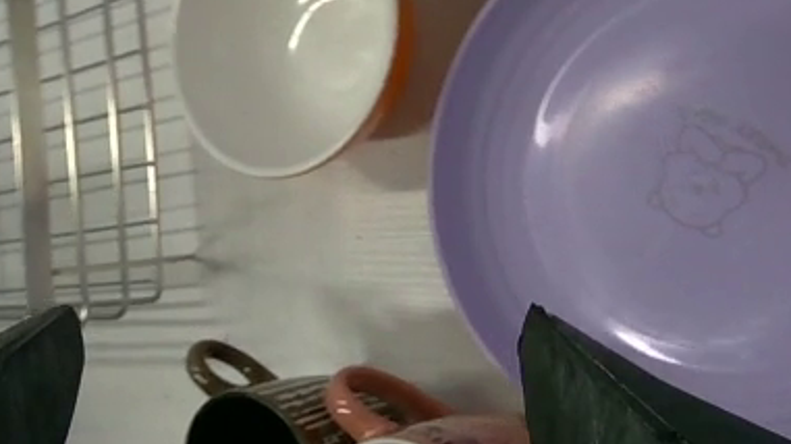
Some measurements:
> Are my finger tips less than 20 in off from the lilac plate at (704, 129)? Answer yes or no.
yes
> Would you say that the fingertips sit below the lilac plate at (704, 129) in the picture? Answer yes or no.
yes
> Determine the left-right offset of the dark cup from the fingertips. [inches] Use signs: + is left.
0.8
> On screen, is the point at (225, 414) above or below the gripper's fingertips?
below
